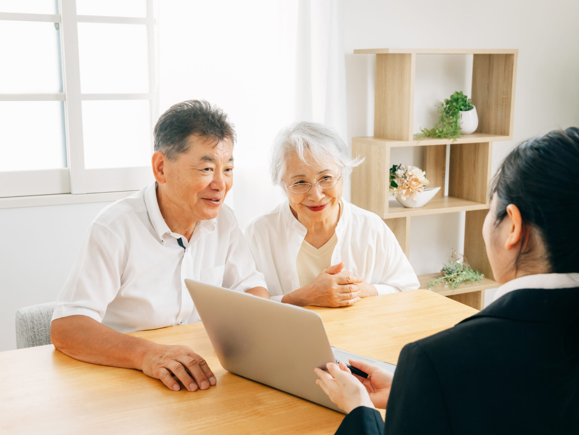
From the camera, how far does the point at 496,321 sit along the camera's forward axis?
771mm

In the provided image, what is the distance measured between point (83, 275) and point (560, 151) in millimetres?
1268

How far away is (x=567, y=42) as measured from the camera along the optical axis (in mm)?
3547

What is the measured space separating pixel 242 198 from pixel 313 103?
0.60m

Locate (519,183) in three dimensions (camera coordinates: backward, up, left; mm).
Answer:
(-794, 48, -326)

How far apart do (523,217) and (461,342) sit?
0.20 meters

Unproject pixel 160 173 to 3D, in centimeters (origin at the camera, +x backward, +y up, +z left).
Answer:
(-175, 14, 40)

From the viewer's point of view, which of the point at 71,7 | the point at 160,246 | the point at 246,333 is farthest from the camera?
the point at 71,7

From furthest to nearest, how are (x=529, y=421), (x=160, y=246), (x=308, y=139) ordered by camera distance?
(x=308, y=139) > (x=160, y=246) > (x=529, y=421)

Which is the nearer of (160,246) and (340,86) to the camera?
(160,246)

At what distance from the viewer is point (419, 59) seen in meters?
3.18

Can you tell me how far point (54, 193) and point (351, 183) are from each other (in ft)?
5.11

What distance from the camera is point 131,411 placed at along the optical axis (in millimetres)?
1163

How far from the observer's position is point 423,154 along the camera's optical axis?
333cm

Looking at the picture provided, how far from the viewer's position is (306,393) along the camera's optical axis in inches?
47.5

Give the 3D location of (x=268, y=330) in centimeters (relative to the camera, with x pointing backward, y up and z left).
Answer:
(-119, -24, 5)

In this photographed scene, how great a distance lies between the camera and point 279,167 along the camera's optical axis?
6.92 feet

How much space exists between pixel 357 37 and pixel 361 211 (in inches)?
49.1

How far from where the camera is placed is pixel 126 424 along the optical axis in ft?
3.65

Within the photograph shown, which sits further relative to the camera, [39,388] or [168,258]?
[168,258]

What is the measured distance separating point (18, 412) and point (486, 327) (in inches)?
37.4

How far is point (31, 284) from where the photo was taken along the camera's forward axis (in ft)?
8.60

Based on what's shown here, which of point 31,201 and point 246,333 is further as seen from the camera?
point 31,201
